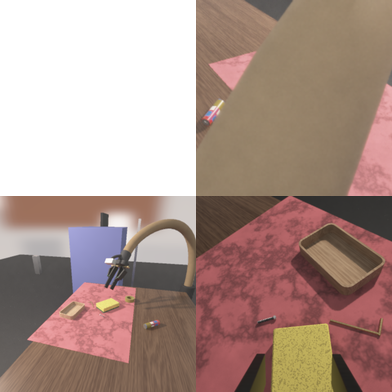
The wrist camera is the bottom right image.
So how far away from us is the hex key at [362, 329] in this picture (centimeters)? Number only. 20.5
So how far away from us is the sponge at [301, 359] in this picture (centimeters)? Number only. 17.9
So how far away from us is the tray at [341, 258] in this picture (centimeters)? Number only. 26.9
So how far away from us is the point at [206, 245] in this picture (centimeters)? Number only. 36.2
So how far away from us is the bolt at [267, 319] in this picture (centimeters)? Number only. 23.6
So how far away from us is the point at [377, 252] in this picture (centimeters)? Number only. 26.5
